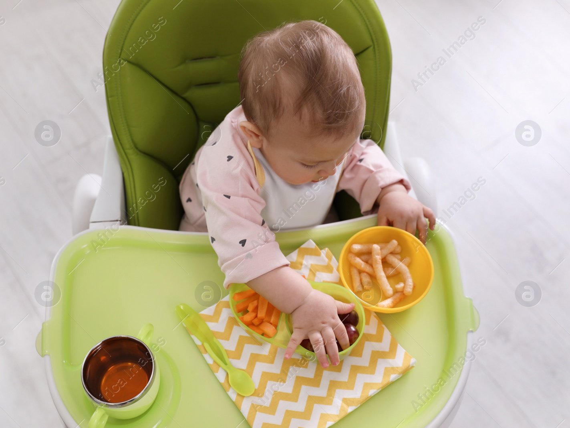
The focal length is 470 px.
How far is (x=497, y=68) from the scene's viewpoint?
192 cm

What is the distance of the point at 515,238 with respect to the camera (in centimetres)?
156

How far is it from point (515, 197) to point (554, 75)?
24.7 inches

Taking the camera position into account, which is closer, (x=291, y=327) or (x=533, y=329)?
(x=291, y=327)

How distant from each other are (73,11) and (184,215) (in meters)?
1.41

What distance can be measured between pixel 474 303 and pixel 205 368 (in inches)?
39.5

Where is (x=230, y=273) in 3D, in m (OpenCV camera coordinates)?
(-0.09, 0.09, 0.75)

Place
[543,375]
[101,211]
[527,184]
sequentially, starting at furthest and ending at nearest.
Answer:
[527,184] → [543,375] → [101,211]

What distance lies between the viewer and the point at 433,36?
2009 mm

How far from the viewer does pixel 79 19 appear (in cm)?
198

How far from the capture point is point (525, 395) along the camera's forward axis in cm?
133

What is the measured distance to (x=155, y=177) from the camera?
0.96 m

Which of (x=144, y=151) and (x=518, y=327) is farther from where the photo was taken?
(x=518, y=327)

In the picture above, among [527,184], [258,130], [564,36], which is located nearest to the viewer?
[258,130]

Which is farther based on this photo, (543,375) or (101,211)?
(543,375)

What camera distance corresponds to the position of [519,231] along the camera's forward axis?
1574mm

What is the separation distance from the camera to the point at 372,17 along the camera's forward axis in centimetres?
84

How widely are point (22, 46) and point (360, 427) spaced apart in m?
1.95

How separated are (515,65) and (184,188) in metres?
1.57

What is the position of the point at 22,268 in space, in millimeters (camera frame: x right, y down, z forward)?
(-810, 168, 1461)

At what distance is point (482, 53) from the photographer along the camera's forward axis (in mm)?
1961

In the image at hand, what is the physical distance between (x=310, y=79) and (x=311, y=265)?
12.4 inches

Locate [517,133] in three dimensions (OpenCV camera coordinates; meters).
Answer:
(0.87, -0.30, 1.77)
